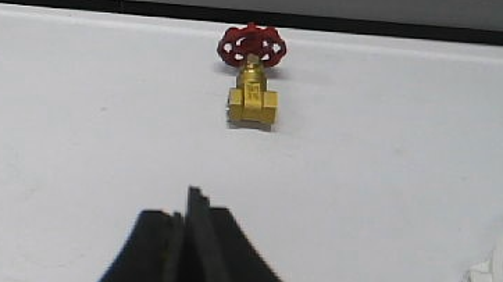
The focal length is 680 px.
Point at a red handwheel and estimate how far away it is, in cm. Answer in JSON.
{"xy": [259, 40], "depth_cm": 50.4}
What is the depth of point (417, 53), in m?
0.56
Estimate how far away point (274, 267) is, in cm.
40.5
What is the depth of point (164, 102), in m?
0.50
